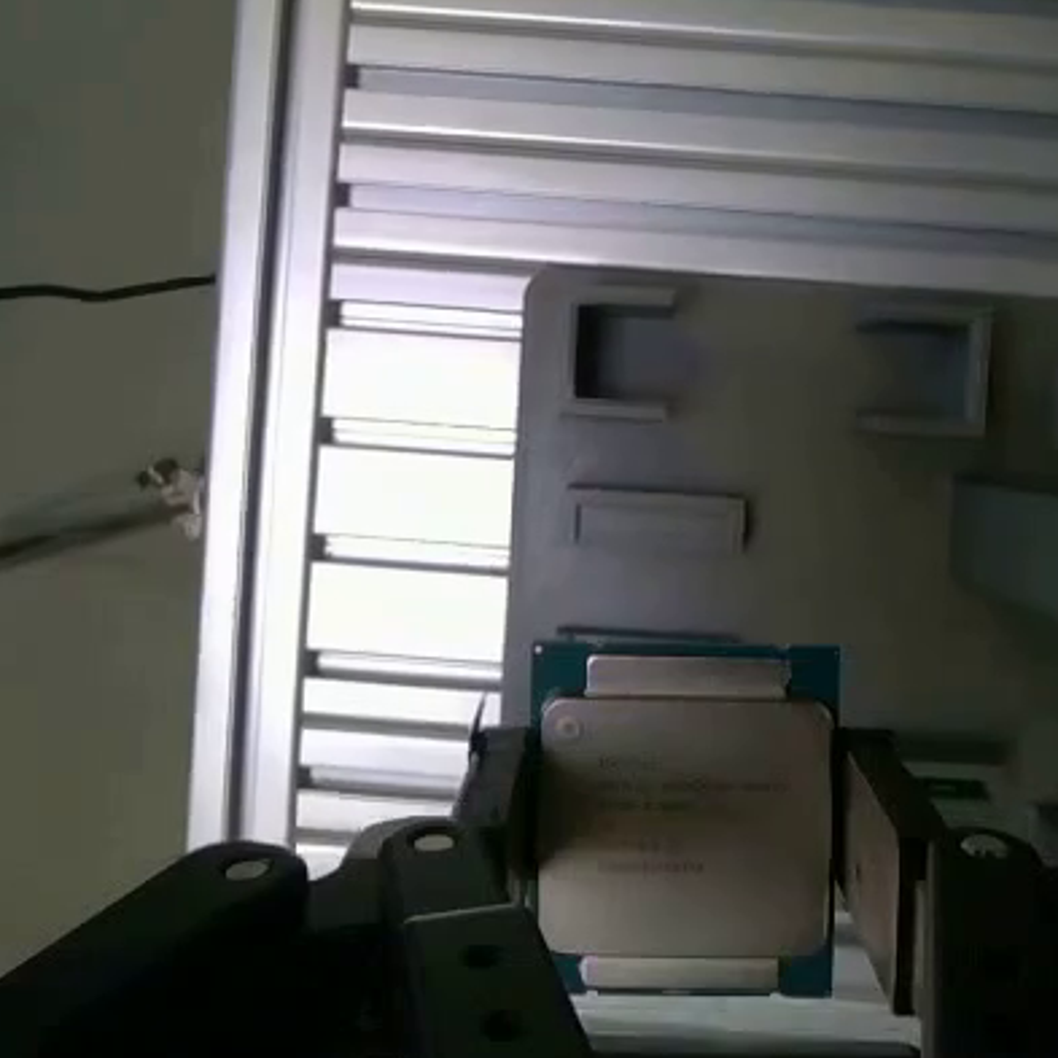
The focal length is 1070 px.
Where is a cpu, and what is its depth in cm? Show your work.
Location: (685, 819)
Opposite edges: (681, 990), (687, 645)
Size in pixels = √((687 − 681)² + (990 − 645)²) = 345 px
Actual size ≈ 5.0 cm
Depth = focal length × actual size / size in pixels = 1070 × 5.0 / 345 = 15.5 cm
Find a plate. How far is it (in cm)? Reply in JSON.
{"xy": [814, 459], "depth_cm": 35.1}
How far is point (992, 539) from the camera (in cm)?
31.0
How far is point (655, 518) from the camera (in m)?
0.340
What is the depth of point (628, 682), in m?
0.157
